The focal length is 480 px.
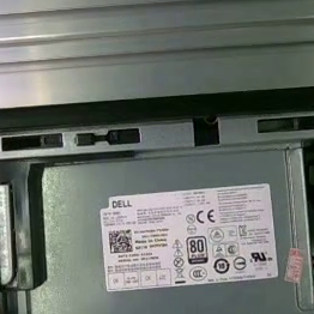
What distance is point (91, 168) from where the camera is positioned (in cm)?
21.5

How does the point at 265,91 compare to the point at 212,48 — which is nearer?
the point at 265,91

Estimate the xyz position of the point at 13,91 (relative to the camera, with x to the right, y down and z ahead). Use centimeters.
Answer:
(-11.5, -5.2, 38.0)

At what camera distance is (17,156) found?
0.678 ft

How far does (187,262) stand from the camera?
21.3 centimetres

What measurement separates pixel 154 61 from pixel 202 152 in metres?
0.18

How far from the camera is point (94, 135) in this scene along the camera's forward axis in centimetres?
20.7

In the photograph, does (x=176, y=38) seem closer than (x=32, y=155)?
No

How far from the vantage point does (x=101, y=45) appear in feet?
1.26

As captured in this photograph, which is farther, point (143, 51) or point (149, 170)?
point (143, 51)

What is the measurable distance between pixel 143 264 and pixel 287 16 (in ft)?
0.86

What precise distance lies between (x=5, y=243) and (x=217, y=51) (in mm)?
249

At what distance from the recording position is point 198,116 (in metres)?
0.21

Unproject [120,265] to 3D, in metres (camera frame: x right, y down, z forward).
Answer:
(-0.017, 0.049, 0.212)

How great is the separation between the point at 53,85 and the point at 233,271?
23.2 cm

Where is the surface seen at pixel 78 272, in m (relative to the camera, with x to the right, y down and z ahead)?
(-0.036, 0.052, 0.212)

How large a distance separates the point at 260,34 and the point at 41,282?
0.27 meters

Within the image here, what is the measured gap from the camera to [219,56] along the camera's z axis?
1.260 ft

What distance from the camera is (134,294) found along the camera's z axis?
0.21 metres

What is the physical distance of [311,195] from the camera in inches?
14.41

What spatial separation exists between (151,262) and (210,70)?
0.695 ft
